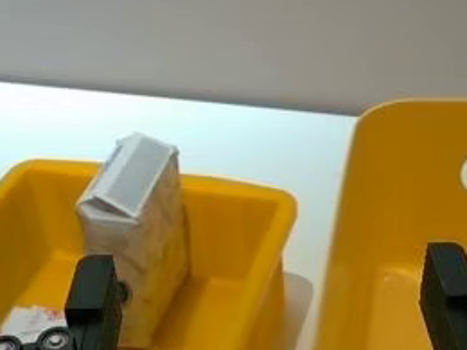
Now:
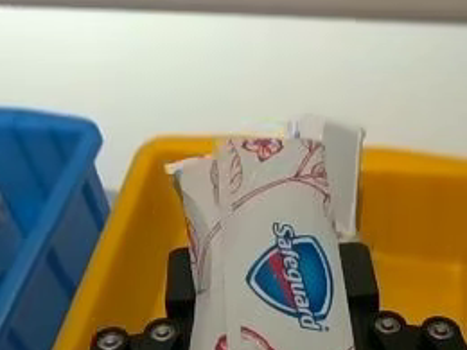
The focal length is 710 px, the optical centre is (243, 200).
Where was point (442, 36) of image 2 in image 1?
[323, 123]
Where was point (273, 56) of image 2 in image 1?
[177, 129]
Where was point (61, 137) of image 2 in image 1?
out of view
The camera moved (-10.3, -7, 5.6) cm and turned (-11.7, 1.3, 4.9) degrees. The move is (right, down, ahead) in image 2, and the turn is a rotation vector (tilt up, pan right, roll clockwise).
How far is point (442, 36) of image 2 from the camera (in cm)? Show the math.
In image 1: (323, 123)
Lens distortion: small
Without the rotation = (323, 123) rotated by (11.7, -1.3, -4.9) degrees = (296, -35)
Disparity in x = 296 − 442 = -146 px
Pixels from centre = 296 − 243 = 53 px
Depth = (focal length × move right − pixels from centre × move ahead) ÷ disparity = (710 × (-10.3) − 53 × 5.6) ÷ (-146) = (-7313 − 296.8) ÷ (-146) = -7609.8 ÷ (-146) = 52.1 cm
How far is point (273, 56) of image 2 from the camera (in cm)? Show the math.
In image 1: (177, 129)
Lens distortion: small
Without the rotation = (177, 129) rotated by (11.7, -1.3, -4.9) degrees = (145, -16)
Disparity in x = 145 − 273 = -128 px
Pixels from centre = 145 − 243 = -98 px
Depth = (focal length × move right − pixels from centre × move ahead) ÷ disparity = (710 × (-10.3) − (-98) × 5.6) ÷ (-128) = (-7313 − (-548.8)) ÷ (-128) = -6764.2 ÷ (-128) = 52.8 cm
